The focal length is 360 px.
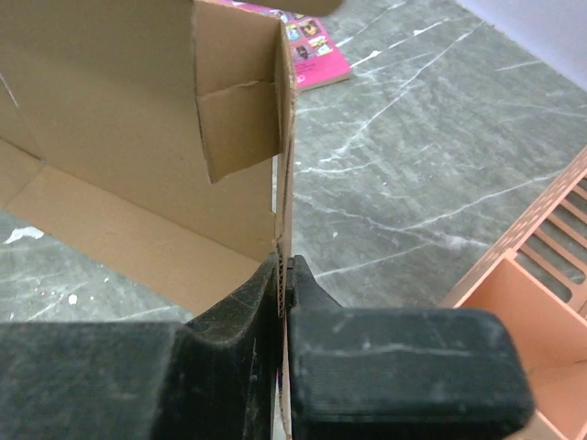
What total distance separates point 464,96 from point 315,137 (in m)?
0.183

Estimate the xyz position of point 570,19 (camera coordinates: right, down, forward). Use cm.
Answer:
(31.0, -22.7, 41.1)

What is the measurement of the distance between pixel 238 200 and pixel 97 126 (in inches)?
4.39

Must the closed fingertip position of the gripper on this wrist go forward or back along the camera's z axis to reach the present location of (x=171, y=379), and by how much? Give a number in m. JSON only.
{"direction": "back", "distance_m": 0.114}

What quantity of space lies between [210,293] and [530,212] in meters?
0.284

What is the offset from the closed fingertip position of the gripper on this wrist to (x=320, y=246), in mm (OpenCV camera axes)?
(21, 9, 169)

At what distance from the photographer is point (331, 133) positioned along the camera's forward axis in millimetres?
379

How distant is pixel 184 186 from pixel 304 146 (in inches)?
5.96

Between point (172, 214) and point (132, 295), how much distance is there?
74 mm

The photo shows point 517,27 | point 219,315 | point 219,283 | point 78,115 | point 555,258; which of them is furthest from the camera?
point 517,27

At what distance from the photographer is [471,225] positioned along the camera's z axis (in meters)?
0.332

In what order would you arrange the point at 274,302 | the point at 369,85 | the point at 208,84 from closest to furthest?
the point at 274,302 < the point at 208,84 < the point at 369,85

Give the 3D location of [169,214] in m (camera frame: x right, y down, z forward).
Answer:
(-0.110, -0.003, 0.303)

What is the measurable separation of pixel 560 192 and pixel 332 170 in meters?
0.188

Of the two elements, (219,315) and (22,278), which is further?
(22,278)

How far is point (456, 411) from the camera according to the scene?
0.094 feet

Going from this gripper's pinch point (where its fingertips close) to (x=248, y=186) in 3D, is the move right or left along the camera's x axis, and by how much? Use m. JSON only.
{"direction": "left", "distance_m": 0.029}

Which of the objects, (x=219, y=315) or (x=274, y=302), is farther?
(x=274, y=302)

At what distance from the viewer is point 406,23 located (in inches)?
18.40

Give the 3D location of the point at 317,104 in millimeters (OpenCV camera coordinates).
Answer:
(19, -124, 397)

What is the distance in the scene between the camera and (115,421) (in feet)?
0.093

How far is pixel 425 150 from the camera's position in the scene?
37.1 cm

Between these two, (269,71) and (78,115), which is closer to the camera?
(269,71)

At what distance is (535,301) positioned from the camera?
224 mm

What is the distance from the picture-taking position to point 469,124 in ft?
1.277

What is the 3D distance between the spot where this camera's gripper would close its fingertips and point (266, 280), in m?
0.040

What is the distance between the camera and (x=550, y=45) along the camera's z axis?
0.438 metres
